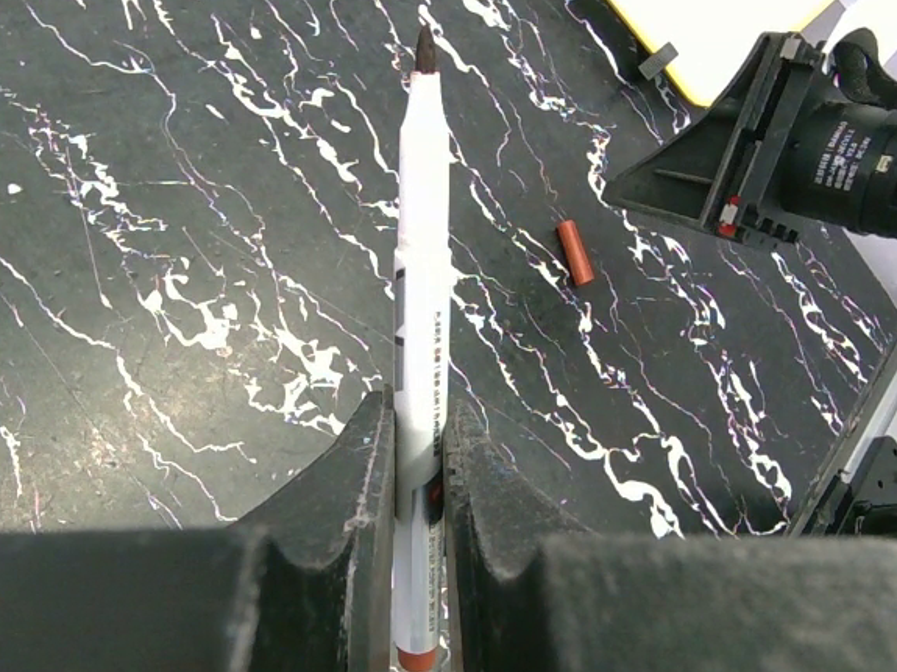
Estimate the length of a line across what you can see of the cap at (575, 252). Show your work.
True size ~ 4.2 cm
Edges: (565, 220), (585, 283)
Apparent size = sqrt((585 - 565)**2 + (283 - 220)**2) = 66 px
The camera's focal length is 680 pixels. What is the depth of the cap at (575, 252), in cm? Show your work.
Distance = focal length * true size / apparent size = 680 * 4.2 / 66 = 43.3 cm
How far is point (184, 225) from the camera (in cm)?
31.7
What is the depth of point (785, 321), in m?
0.52
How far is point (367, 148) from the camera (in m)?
0.38
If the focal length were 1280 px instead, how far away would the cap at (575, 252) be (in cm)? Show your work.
Distance = focal length * true size / apparent size = 1280 * 4.2 / 66 = 81.5 cm
